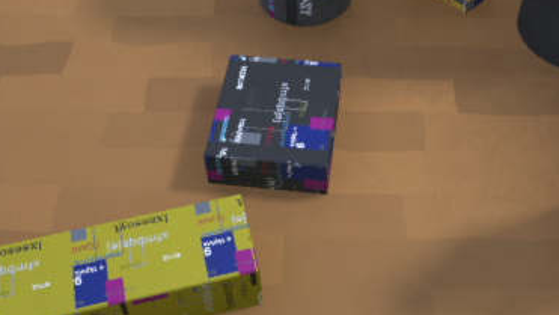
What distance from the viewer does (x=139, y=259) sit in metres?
0.408

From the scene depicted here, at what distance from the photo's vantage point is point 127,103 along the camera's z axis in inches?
20.58

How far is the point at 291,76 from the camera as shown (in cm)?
49.3

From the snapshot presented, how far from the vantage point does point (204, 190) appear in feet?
1.567

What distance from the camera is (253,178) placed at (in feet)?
1.539

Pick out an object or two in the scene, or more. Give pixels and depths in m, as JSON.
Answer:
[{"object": "box", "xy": [44, 296], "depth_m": 0.398}]

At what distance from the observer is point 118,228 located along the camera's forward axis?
420 millimetres

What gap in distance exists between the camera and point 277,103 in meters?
0.480
